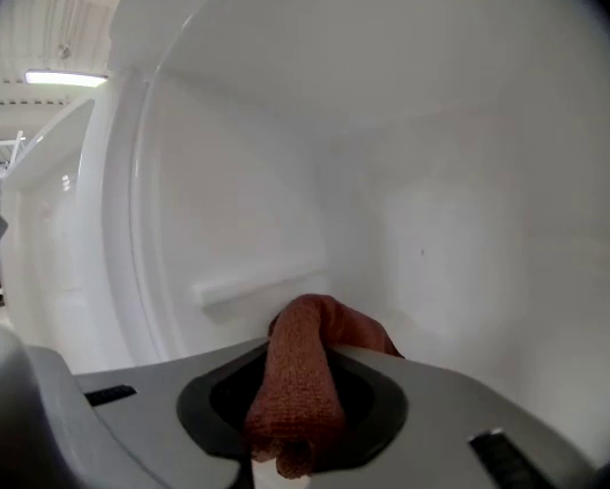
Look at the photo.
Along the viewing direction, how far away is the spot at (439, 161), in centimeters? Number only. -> 12.7
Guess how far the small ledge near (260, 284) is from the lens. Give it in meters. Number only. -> 0.117
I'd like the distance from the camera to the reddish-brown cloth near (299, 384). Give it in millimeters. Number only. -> 53
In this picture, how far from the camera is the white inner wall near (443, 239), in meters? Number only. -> 0.134
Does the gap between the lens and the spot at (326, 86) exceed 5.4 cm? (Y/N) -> Y
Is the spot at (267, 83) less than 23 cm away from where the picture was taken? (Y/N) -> Y
